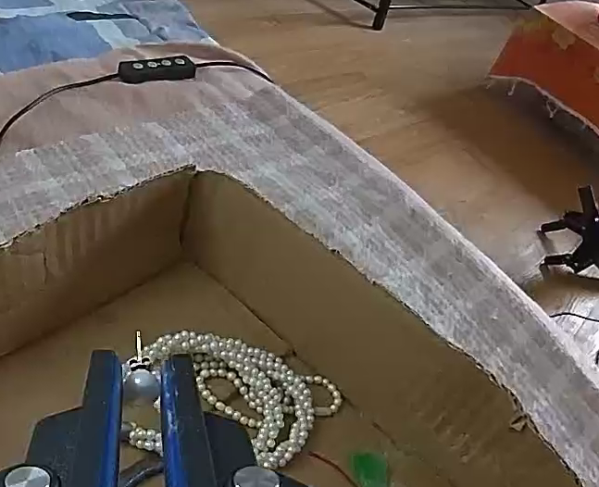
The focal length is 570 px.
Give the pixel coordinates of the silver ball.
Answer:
[140, 383]

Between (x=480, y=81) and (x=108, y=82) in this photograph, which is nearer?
(x=108, y=82)

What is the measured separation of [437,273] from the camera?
36.7 cm

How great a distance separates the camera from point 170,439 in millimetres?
91

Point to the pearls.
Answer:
(266, 389)

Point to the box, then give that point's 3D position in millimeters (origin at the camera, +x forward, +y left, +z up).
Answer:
(458,380), at (246, -74, -60)

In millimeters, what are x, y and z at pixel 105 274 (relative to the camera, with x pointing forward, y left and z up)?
(265, 94, -15)

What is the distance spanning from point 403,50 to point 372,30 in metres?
0.135

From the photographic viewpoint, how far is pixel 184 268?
305 mm

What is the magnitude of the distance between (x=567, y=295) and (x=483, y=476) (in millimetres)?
860

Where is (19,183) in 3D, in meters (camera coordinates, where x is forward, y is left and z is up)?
(0.322, 0.172, 0.037)

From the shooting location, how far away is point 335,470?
24.9 cm

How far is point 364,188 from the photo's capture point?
0.412 meters

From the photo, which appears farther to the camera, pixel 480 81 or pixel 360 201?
pixel 480 81

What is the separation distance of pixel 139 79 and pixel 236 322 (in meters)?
0.254

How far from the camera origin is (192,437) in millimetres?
91

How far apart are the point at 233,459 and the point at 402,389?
0.611 feet

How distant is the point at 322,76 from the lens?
1337 mm

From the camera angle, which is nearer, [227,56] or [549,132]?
[227,56]

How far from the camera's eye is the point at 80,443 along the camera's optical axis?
8.5cm
